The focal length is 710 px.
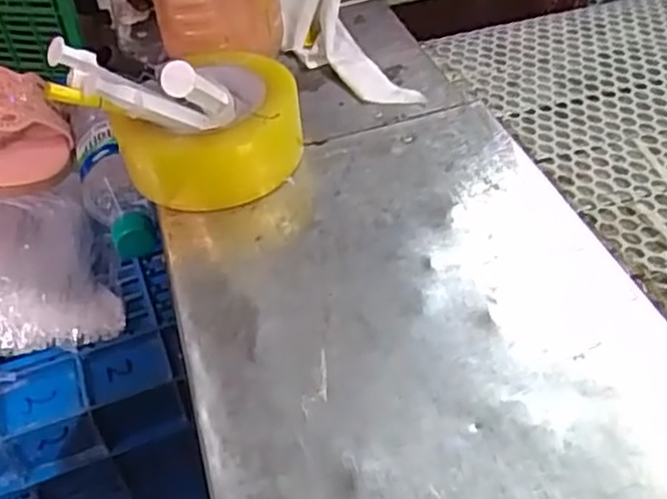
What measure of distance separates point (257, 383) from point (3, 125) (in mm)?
378

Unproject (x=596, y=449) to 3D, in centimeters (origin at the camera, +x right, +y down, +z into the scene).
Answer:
(12.0, 9.1, 32.2)

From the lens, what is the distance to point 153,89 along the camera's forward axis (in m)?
0.434

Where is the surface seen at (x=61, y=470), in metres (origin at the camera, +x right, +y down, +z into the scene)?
(-0.194, 0.158, 0.504)

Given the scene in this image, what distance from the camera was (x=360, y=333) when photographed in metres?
0.379

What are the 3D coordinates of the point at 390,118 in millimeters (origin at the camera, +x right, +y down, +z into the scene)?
(42, -96, 516)

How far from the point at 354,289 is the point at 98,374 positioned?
8.58 inches

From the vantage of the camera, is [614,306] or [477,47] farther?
[477,47]

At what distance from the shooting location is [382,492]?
315mm

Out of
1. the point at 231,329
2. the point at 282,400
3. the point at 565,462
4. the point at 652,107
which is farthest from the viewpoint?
the point at 652,107

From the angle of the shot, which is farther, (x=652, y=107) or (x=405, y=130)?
(x=652, y=107)

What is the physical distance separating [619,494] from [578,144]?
30.4 cm

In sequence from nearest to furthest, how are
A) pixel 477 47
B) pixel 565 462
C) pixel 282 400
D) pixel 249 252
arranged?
1. pixel 565 462
2. pixel 282 400
3. pixel 249 252
4. pixel 477 47

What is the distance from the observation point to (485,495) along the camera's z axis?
1.023 ft

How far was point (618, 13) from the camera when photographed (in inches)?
26.99

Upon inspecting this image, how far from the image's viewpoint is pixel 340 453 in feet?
1.087

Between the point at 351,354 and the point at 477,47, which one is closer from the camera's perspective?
the point at 351,354

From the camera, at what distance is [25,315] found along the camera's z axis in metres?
0.509

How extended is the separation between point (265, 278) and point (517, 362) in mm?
151

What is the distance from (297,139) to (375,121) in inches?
2.95

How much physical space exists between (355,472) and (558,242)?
0.615 ft

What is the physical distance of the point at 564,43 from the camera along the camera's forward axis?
0.651m

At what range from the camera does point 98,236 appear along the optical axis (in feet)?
1.934
